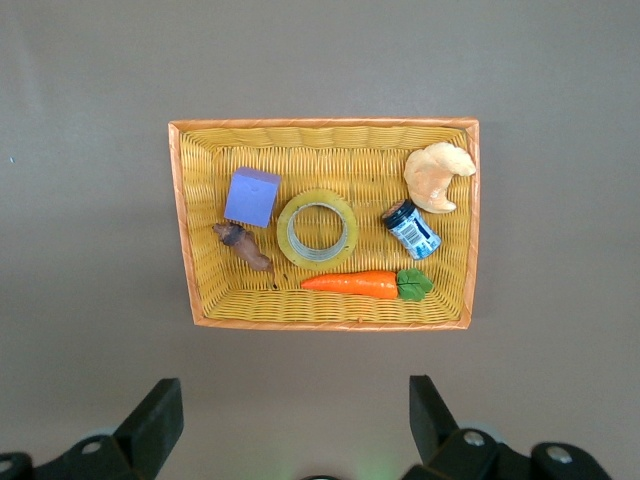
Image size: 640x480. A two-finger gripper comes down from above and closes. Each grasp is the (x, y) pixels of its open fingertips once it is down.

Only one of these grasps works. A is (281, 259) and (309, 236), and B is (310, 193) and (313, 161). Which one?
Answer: A

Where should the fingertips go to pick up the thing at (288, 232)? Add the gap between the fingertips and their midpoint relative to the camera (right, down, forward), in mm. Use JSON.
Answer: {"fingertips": [[334, 231], [363, 237]], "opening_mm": 43, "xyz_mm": [38, -10, 559]}

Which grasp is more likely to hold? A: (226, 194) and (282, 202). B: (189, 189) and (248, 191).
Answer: A

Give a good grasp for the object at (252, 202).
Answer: [[226, 188], [283, 204]]

